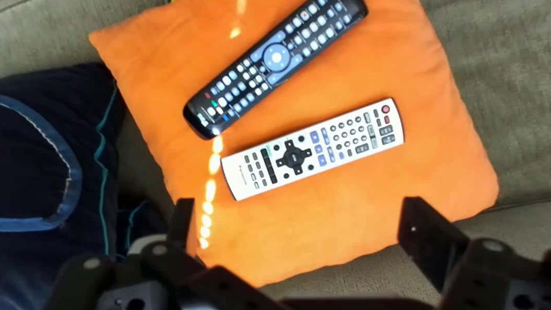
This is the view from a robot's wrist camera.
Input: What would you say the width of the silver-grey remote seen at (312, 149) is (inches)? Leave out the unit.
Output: 2.0
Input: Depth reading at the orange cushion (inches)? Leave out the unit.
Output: 16.8
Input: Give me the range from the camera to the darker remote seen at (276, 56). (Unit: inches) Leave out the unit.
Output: 14.9
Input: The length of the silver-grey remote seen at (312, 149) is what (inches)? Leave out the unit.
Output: 7.6
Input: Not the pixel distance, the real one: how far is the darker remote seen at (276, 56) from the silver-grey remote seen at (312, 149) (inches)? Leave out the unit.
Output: 4.0
